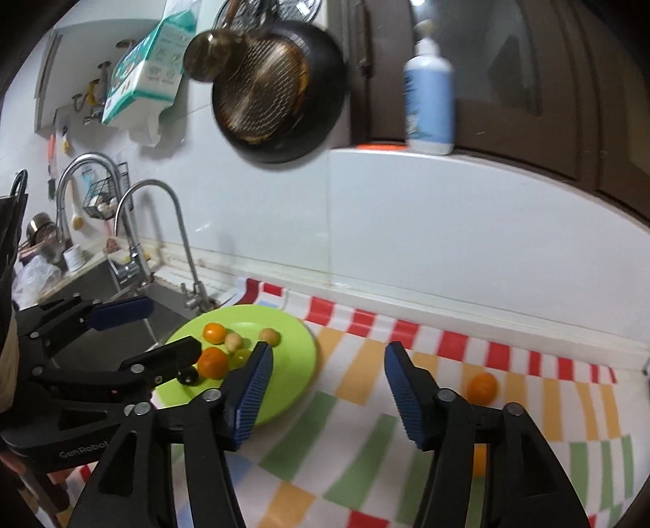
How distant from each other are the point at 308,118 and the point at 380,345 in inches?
12.20

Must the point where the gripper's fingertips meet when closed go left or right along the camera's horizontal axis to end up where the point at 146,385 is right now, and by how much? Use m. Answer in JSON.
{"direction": "left", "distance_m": 0.085}

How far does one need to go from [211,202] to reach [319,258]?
0.246 m

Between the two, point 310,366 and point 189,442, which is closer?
point 189,442

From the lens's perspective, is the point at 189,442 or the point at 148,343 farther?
the point at 148,343

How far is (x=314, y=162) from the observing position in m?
0.312

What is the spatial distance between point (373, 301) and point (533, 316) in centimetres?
24.9

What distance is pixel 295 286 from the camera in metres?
0.411

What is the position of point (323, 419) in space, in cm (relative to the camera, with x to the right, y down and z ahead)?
(-0.6, 15.0, 23.8)

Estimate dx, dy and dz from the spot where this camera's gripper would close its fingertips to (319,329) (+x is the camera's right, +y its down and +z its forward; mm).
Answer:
(-15, 38, 239)

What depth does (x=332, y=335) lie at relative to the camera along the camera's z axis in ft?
1.169

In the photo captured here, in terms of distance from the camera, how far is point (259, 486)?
0.548 feet

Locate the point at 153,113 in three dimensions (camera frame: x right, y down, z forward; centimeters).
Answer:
(-33.4, -31.5, 30.8)

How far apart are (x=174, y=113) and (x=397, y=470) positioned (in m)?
0.672

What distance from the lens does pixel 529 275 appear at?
0.254 metres

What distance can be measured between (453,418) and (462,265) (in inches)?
10.85

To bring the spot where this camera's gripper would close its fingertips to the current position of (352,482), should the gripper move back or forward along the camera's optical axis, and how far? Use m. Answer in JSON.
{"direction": "forward", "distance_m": 0.044}

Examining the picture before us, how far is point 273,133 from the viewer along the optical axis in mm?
273

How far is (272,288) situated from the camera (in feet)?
1.400

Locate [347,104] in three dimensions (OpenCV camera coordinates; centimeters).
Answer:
(2.7, -25.5, 30.0)

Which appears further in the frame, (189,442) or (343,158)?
(343,158)

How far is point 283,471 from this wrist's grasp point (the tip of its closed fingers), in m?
0.161

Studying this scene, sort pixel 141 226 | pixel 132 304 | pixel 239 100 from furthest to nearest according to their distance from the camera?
1. pixel 141 226
2. pixel 239 100
3. pixel 132 304

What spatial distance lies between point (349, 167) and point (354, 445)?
32.0 cm

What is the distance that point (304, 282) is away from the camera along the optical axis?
40.5 cm

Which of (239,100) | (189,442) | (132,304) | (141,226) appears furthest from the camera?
(141,226)

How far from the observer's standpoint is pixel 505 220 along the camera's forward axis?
24.2 centimetres
